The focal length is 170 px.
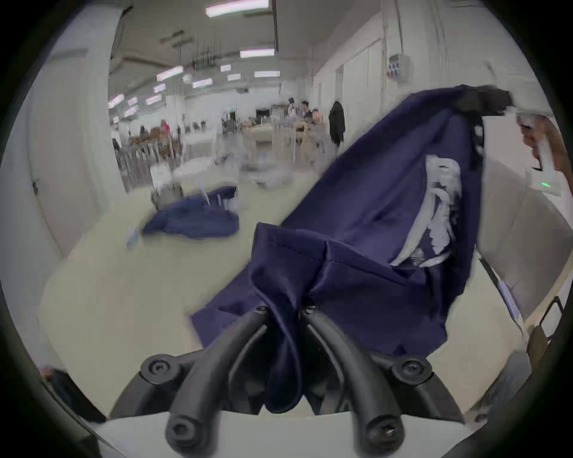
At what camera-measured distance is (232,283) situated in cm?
35.1

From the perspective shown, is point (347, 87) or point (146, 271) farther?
point (347, 87)

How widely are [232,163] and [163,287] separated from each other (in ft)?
10.251

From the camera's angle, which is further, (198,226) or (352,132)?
(352,132)

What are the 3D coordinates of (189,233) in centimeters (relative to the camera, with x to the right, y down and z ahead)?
(-28.6, 1.1, 45.0)

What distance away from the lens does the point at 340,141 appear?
8.424ft

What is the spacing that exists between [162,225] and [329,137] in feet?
9.996

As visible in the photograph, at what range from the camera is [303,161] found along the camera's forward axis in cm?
305.2

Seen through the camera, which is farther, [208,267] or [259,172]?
[259,172]

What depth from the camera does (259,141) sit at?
172.54 inches

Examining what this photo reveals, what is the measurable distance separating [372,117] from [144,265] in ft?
10.665

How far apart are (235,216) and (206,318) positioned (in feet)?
1.054

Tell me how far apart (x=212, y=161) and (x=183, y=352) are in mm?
1618

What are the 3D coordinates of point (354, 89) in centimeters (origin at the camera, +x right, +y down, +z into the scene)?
(140.7, -292.4, 256.8)

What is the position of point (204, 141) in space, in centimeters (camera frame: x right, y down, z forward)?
(-86.7, -93.4, 149.9)

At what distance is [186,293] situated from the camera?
0.319 m

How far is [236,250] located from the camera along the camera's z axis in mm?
435

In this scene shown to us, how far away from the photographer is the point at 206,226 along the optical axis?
46.2 cm

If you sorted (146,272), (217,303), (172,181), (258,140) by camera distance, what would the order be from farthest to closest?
(258,140)
(172,181)
(146,272)
(217,303)

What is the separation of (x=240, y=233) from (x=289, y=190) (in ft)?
1.121

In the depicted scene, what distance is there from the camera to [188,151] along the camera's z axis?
5.005 feet

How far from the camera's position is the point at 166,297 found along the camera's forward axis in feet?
0.997

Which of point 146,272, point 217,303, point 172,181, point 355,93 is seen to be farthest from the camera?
point 355,93
